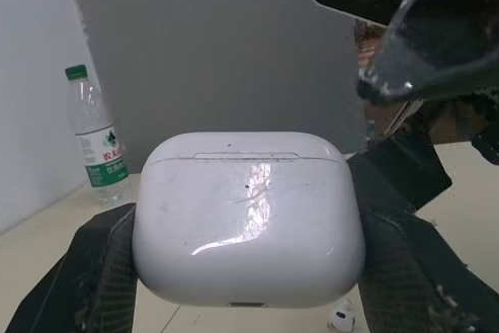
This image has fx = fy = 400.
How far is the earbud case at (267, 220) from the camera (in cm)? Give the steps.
Real span: about 4.9 cm
Edges: (135, 220), (359, 220)
Span in pixels = 359 - 135 = 224 px
Distance = focal length * real span / span in pixels = 400 * 4.9 / 224 = 8.8 cm
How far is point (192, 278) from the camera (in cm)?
8.3
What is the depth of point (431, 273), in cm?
6.4
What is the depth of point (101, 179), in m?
0.685
